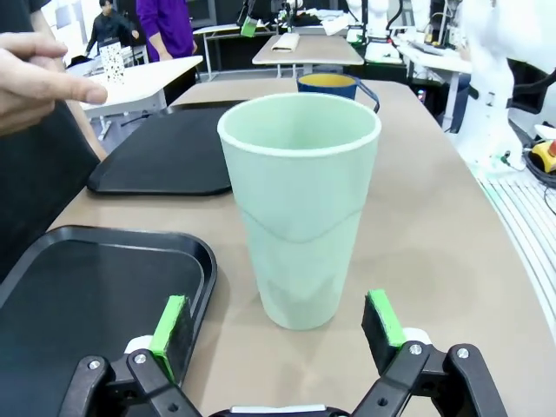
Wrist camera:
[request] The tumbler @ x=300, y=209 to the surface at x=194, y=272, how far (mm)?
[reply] Roughly 169 millimeters.
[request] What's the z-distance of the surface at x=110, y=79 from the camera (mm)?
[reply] Close to 957 millimeters.
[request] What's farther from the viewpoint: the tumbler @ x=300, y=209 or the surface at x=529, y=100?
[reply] The surface at x=529, y=100 is more distant.
